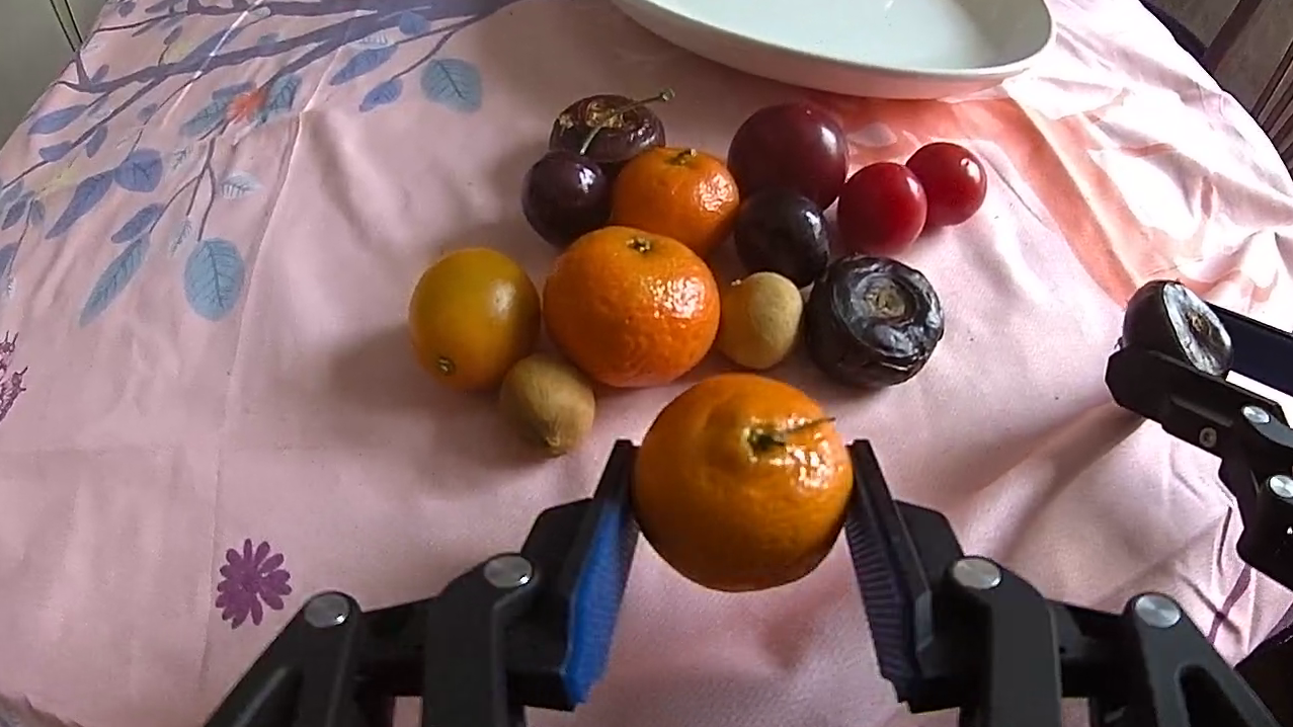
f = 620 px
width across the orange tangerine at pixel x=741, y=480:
37 millimeters
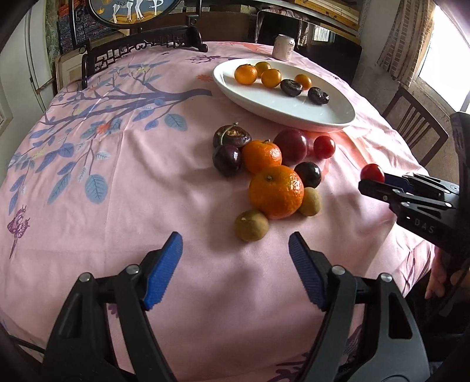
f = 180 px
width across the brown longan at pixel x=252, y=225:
25 millimeters
